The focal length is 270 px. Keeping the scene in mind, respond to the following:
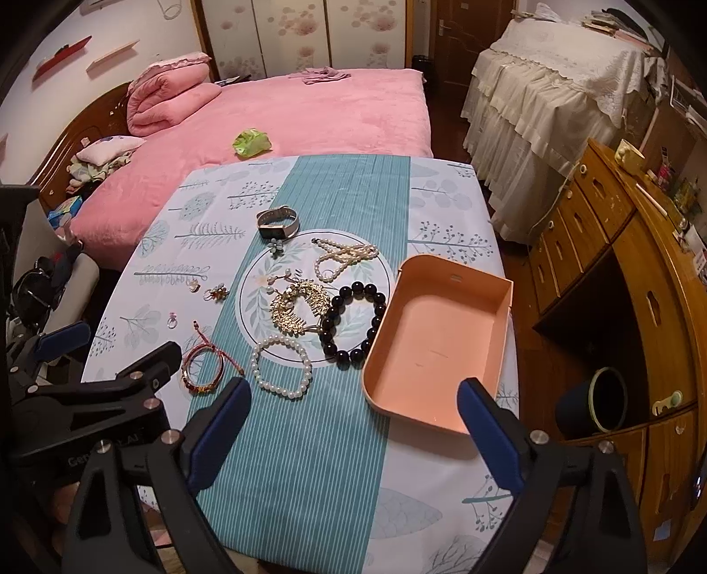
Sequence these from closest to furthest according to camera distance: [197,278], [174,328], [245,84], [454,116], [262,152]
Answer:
[174,328] → [197,278] → [262,152] → [245,84] → [454,116]

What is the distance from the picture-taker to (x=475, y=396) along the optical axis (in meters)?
0.094

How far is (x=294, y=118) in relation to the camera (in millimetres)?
952

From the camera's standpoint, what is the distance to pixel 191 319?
32.3 cm

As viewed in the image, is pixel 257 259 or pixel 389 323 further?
pixel 257 259

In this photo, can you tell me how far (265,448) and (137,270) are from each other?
0.402 m

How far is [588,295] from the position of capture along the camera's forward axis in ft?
2.253

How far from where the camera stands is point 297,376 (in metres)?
0.277

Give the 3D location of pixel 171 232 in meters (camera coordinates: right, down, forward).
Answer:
(-0.350, -0.111, 0.432)

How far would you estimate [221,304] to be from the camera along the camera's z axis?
33.4cm

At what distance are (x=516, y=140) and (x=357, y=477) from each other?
1.332 m

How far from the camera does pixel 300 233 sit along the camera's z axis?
1.292 feet

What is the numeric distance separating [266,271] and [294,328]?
102 millimetres

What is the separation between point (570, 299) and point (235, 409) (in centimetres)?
105.4

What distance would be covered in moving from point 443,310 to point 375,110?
0.983 m

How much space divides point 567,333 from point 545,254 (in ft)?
1.158

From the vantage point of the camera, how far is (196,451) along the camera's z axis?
0.200 ft

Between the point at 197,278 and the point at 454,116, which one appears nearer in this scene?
the point at 197,278

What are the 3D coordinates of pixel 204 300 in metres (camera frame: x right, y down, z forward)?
(-0.208, 0.017, 0.339)

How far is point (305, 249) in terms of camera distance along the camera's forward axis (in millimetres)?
375

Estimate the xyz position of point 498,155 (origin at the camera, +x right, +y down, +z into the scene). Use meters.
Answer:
(0.752, -0.701, 1.153)

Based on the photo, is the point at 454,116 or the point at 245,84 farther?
the point at 454,116

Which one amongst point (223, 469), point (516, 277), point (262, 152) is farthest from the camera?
point (516, 277)
